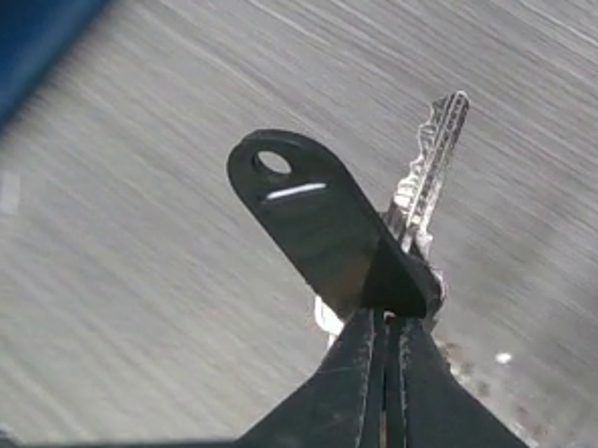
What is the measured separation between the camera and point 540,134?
0.350m

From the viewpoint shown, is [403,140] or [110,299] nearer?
[403,140]

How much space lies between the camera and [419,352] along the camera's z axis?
0.385ft

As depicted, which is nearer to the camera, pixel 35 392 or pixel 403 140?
pixel 403 140

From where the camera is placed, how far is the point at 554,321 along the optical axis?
0.338m

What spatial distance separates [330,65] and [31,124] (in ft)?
0.563

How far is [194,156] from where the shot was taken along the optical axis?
0.413 m

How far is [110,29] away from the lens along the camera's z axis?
0.440 meters

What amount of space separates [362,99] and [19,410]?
0.241m

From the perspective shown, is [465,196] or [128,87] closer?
[465,196]

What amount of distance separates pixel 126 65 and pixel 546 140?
22.4cm

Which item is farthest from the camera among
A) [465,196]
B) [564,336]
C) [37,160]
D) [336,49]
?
[37,160]

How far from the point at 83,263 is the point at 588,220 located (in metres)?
0.256

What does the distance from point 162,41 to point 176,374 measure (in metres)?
0.173

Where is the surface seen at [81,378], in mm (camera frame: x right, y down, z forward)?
(-110, 79, 421)

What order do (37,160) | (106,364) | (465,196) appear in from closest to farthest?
(465,196)
(106,364)
(37,160)

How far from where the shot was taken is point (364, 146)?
380 mm

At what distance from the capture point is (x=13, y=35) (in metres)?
0.460

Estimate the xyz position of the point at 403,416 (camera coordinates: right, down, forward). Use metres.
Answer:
(0.012, 0.023, 0.092)

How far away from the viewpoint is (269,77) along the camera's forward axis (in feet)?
1.322

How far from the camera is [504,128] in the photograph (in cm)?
35.7

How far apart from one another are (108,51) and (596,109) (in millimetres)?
256

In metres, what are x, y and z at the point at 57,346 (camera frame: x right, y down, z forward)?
(-0.124, 0.064, 0.429)
